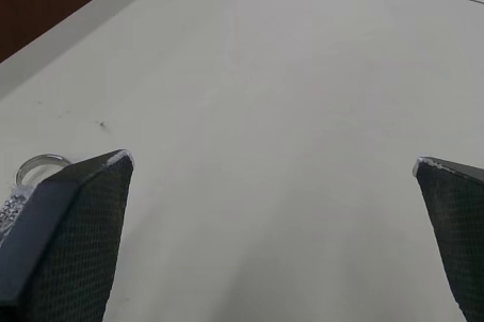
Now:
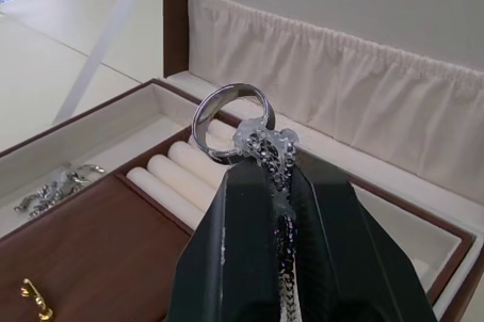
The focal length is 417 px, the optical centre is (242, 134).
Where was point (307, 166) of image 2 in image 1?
on the gripper
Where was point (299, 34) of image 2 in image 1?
out of view
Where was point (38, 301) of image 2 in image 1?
out of view
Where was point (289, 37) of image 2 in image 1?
out of view
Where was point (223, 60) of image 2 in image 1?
out of view
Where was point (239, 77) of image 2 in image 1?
out of view
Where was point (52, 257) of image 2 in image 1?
out of view
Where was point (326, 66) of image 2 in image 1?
out of view
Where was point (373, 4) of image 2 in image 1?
out of view
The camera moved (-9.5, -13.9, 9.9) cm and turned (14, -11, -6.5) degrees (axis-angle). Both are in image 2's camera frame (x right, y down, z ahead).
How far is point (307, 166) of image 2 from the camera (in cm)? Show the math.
In image 1: it moves with the camera, so can't triangulate
Depth by eye ≈ 8.7 cm
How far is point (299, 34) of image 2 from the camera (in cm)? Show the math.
In image 1: out of view, so can't triangulate
Depth by eye ≈ 22.7 cm
